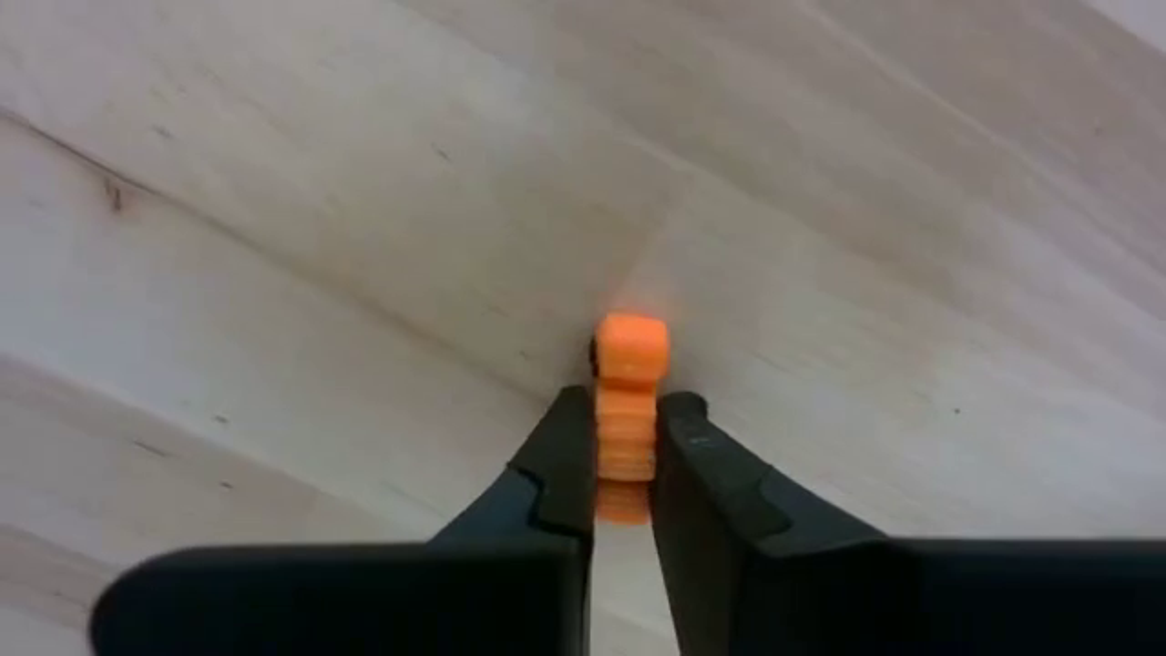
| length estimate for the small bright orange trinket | 3.5 cm |
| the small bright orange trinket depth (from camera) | 10.0 cm |
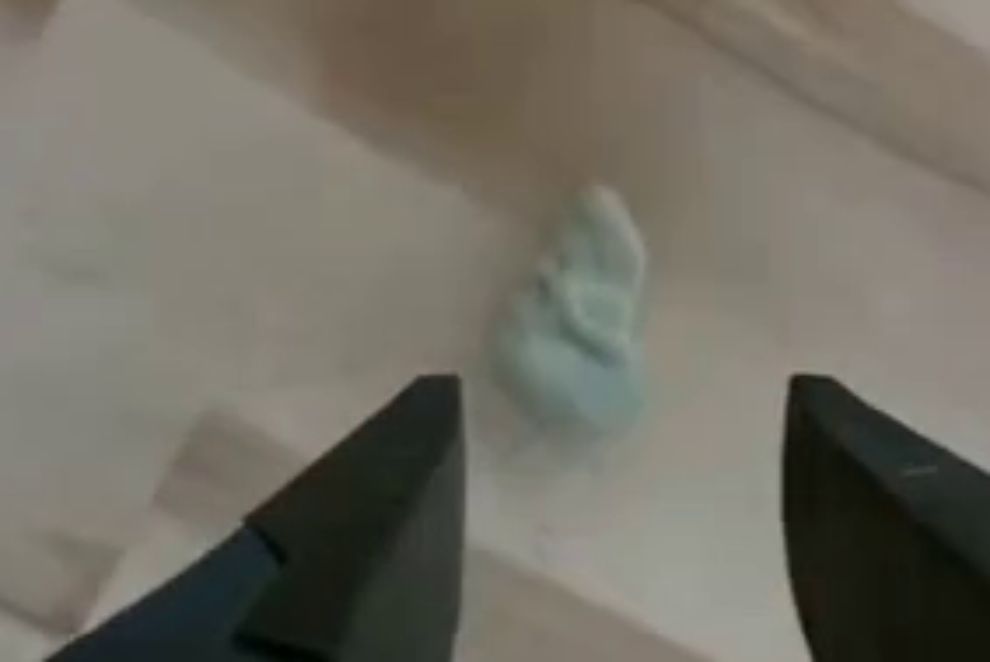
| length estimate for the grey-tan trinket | 3.5 cm |
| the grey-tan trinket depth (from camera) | 16.5 cm |
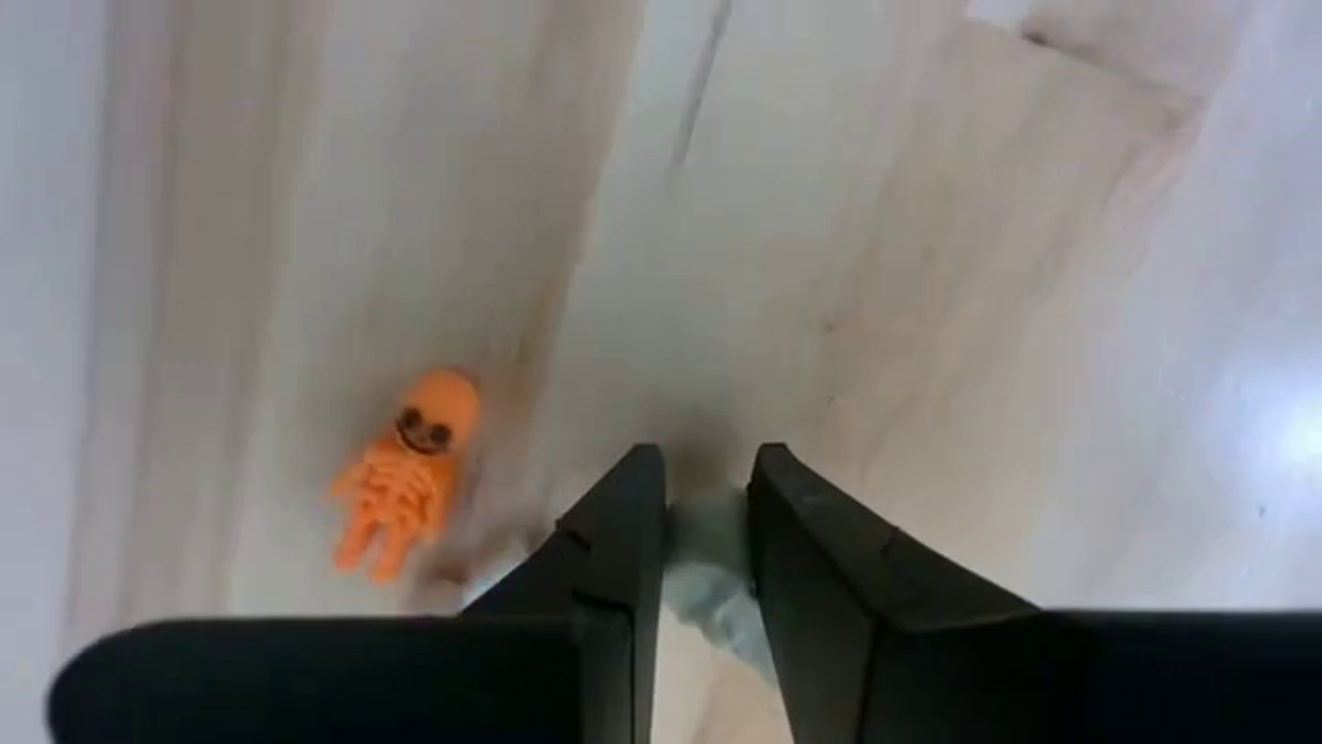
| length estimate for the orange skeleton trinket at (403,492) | 3.7 cm |
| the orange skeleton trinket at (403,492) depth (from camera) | 10.3 cm |
